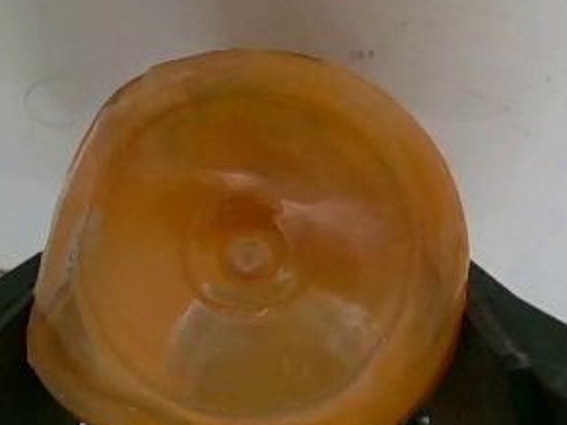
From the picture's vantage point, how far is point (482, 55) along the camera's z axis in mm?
165

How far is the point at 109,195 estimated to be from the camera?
0.11 metres

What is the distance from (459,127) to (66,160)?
0.10 metres

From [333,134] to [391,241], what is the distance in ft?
0.06

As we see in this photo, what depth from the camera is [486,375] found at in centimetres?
9.4

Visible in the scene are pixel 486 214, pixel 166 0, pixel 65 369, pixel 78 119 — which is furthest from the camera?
pixel 486 214

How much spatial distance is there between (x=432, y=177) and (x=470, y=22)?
60 mm

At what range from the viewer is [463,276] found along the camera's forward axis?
0.366 feet

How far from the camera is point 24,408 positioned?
10.9cm

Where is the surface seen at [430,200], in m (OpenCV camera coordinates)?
(0.021, -0.002, 0.111)

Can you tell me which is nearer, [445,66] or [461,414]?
[461,414]

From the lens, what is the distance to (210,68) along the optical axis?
0.360ft

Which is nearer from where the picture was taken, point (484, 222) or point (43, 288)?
point (43, 288)

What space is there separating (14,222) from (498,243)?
0.482ft

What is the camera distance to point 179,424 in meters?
0.10

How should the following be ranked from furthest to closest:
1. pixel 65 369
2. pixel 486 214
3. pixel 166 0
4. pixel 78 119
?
pixel 486 214
pixel 78 119
pixel 166 0
pixel 65 369

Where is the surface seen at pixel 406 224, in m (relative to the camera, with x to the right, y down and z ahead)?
(0.018, 0.002, 0.110)

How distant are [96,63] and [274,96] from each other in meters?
0.08

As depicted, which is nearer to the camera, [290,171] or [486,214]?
[290,171]

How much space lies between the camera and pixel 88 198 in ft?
0.35

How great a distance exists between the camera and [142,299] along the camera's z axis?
108 mm

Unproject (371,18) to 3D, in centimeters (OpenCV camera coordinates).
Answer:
(1.9, -4.1, 15.9)

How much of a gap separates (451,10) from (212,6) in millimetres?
50
